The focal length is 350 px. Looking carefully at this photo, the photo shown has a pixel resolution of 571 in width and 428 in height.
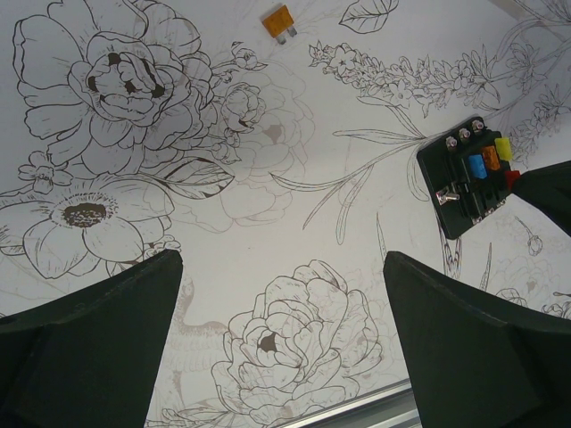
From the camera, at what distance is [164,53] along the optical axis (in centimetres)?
21.0

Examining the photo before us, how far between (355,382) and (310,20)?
0.284m

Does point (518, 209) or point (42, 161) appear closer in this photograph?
point (42, 161)

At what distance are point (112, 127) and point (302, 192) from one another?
129mm

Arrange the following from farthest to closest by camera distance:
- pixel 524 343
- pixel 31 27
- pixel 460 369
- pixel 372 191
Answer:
pixel 372 191, pixel 31 27, pixel 460 369, pixel 524 343

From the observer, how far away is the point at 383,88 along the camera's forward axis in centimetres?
26.3

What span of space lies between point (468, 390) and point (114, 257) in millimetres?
204

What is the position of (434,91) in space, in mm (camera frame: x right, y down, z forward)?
(119, -99, 278)

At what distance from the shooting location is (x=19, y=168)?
19.5cm

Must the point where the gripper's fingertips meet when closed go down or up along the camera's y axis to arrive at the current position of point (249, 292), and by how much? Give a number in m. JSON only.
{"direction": "down", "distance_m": 0.038}

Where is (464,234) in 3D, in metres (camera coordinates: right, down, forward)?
(0.160, 0.017, 0.312)

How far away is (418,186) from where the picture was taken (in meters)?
0.287

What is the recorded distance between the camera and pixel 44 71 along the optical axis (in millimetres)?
192

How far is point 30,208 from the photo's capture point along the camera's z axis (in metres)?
0.199

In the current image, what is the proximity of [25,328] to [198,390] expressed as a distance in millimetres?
211

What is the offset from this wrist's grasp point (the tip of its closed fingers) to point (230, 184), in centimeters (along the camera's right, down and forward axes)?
(-3.1, -3.9, 8.6)

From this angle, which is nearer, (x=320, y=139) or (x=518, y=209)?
(x=320, y=139)

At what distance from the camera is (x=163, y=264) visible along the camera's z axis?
5.16 inches

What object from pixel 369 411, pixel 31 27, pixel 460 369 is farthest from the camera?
pixel 369 411

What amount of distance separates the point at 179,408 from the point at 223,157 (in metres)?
0.181

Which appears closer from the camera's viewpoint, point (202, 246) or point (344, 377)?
point (202, 246)

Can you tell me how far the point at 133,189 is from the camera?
0.216 m

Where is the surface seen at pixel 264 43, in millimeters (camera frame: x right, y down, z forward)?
(-14, -113, 229)

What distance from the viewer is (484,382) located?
0.074 meters

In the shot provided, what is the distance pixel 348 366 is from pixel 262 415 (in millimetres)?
79

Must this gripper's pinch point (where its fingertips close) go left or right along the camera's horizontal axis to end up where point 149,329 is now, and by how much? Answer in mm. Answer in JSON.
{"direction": "left", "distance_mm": 40}

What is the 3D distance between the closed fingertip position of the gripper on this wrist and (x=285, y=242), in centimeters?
10.6
